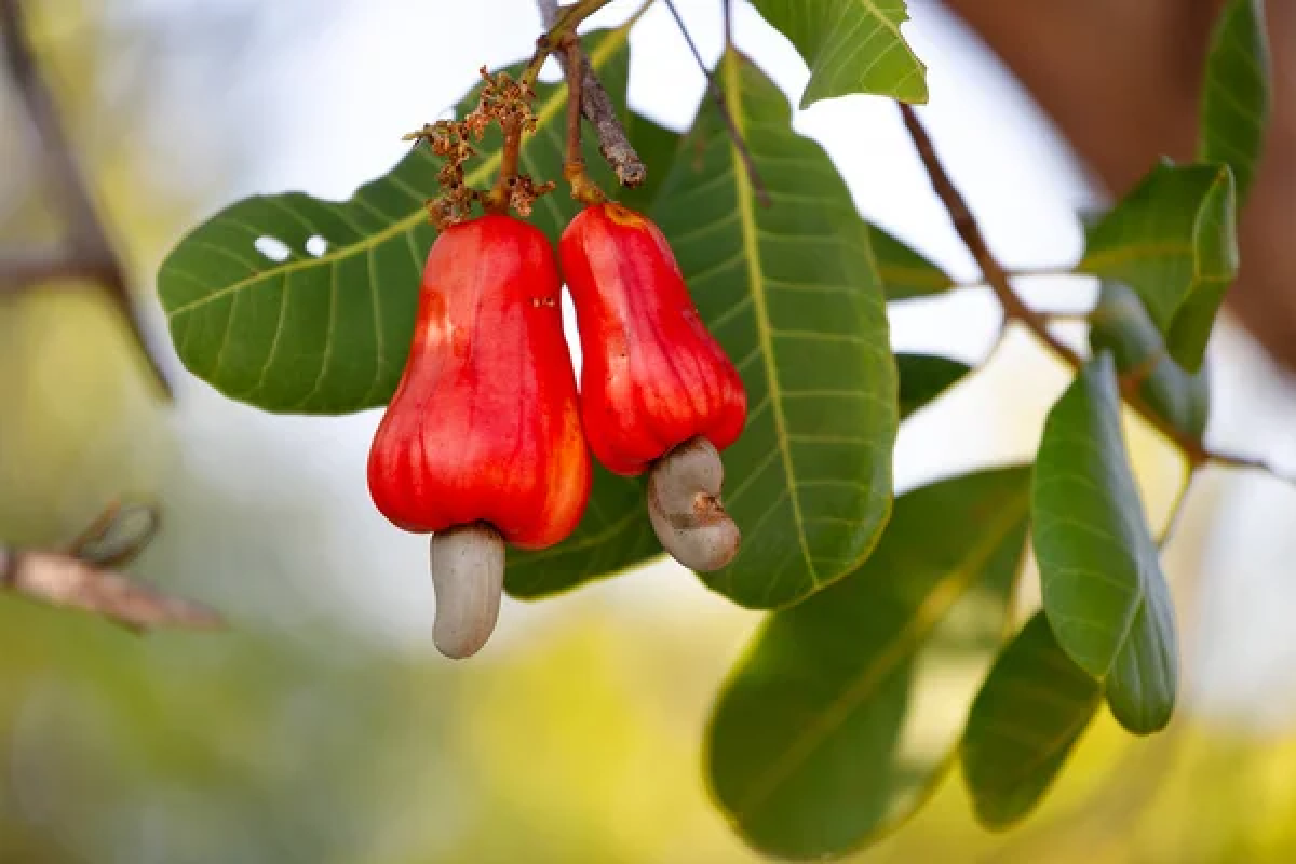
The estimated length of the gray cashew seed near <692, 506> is 2.8 centimetres.
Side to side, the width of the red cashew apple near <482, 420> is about 4.2 centimetres.
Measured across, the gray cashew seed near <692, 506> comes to 1.6 centimetres.
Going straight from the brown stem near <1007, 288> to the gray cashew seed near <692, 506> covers 20.0 centimetres.
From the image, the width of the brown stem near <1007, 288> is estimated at 0.5 centimetres.
